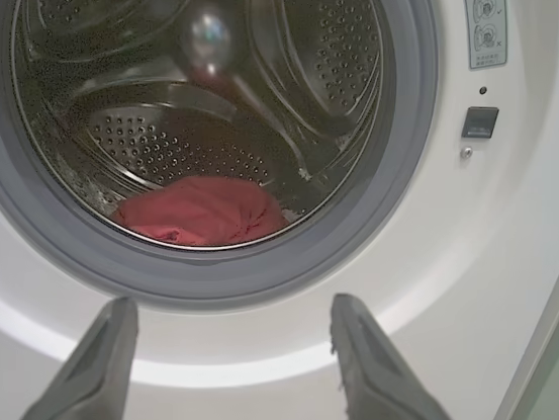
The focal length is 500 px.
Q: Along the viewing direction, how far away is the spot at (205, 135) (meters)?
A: Approx. 0.717 meters
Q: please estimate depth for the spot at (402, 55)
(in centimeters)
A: Approx. 34.0 centimeters
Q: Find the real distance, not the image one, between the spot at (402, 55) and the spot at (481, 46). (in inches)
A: Approx. 2.0 inches
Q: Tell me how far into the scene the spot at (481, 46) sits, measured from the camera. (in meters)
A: Approx. 0.342 meters
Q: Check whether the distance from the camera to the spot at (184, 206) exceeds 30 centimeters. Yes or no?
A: Yes
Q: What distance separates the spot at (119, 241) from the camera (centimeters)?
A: Approx. 45.7 centimeters
